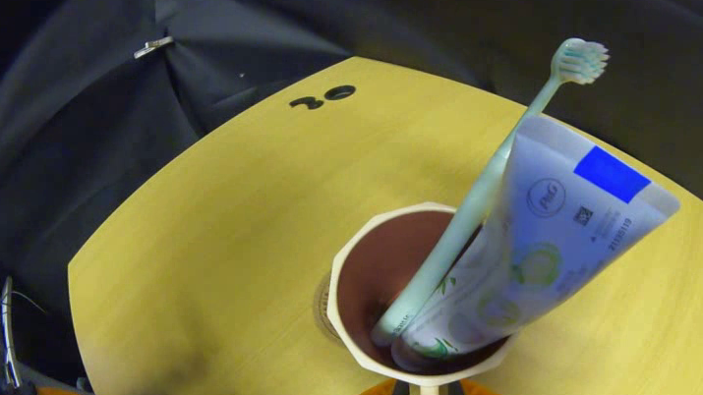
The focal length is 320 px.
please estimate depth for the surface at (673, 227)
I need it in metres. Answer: 0.202
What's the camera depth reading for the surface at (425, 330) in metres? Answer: 0.102
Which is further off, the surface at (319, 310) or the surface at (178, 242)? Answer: surface at (178, 242)
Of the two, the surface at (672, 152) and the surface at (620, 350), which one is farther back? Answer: surface at (672, 152)
